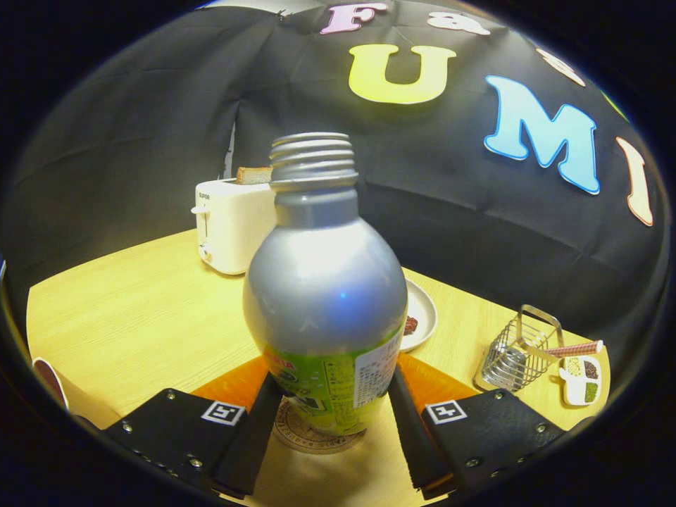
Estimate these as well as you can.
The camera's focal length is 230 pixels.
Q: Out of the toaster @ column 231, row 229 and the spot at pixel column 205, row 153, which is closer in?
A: toaster @ column 231, row 229
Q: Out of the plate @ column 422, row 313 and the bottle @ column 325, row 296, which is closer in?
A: bottle
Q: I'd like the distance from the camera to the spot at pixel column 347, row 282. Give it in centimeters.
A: 6.7
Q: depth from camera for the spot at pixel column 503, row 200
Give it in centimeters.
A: 39.7
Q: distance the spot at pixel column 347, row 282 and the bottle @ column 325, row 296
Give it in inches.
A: 0.3
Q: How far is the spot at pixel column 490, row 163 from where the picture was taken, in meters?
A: 0.393
